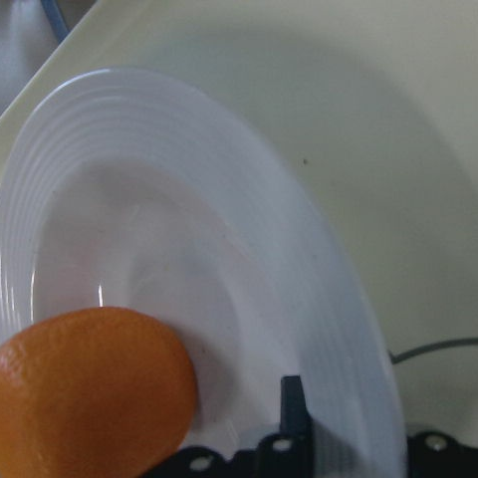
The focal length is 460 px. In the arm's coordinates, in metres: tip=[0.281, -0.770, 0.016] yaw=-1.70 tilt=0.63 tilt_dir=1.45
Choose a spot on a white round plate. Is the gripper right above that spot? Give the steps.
White round plate: pixel (144, 201)
Where the gripper would land: (325, 403)
Offset right in the image ≈ -0.062 m
Offset up in the image ≈ 0.072 m
Image right, in the arm's axes = (cos(yaw), sin(yaw)) = (cos(-1.70), sin(-1.70)) = (-0.129, -0.992)
Image up, in the arm's axes = (-sin(yaw), cos(yaw)) = (0.992, -0.129)
Move = offset right · image right + offset up · image up = -0.062 · (-0.129, -0.992) + 0.072 · (0.992, -0.129) = (0.079, 0.052) m
New position = tip + move = (0.281, -0.770) + (0.079, 0.052) = (0.360, -0.718) m
Distance to move = √(0.079² + 0.052²) = 0.095 m
Lined up (within 0.02 m)? 0.095 ≥ 0.02, so no
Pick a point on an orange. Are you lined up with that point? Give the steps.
Orange: pixel (89, 392)
Where the gripper would land: (325, 403)
Offset right in the image ≈ -0.056 m
Offset up in the image ≈ 0.010 m
Image right, in the arm's axes = (cos(yaw), sin(yaw)) = (cos(-1.70), sin(-1.70)) = (-0.129, -0.992)
Image up, in the arm's axes = (-sin(yaw), cos(yaw)) = (0.992, -0.129)
Move = offset right · image right + offset up · image up = -0.056 · (-0.129, -0.992) + 0.010 · (0.992, -0.129) = (0.017, 0.054) m
New position = tip + move = (0.281, -0.770) + (0.017, 0.054) = (0.298, -0.716) m
Distance to move = √(0.017² + 0.054²) = 0.057 m
Lined up (within 0.02 m)? 0.057 ≥ 0.02, so no
